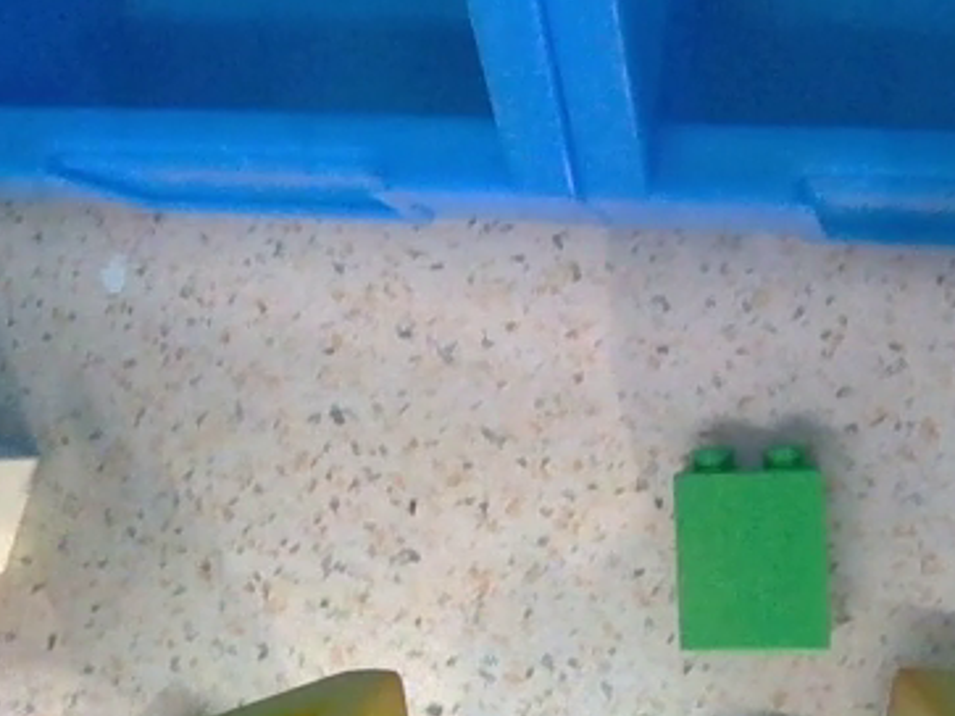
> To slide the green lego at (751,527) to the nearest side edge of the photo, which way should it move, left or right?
right
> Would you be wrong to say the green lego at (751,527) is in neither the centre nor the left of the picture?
no
